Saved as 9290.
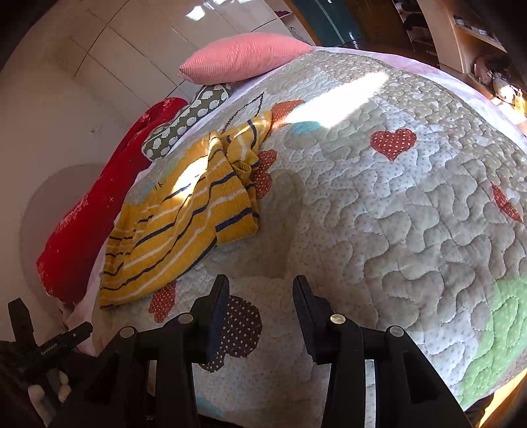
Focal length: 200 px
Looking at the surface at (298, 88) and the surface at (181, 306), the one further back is the surface at (298, 88).
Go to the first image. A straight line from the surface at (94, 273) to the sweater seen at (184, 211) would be 74.5 centimeters long.
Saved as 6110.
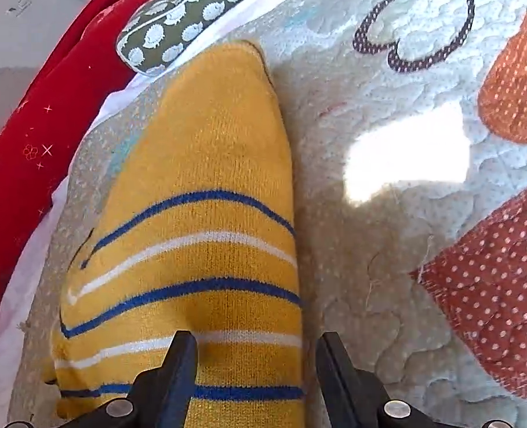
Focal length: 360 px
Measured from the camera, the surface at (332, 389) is 8.6 centimeters away.
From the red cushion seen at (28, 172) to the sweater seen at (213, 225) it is 65.1 centimeters.
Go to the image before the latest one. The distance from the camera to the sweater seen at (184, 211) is 21.6 centimeters.
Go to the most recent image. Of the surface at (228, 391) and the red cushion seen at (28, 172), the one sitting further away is the red cushion seen at (28, 172).
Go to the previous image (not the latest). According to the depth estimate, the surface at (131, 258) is 24.1 centimeters from the camera.
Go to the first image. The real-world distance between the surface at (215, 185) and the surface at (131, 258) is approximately 17.1 centimeters.
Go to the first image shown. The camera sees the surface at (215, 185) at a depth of 18.5 centimeters.
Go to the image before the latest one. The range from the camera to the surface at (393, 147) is 13.4 centimeters.
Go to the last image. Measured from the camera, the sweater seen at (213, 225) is 15.6 centimeters away.
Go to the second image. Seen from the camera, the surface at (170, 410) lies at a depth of 7.5 centimeters.
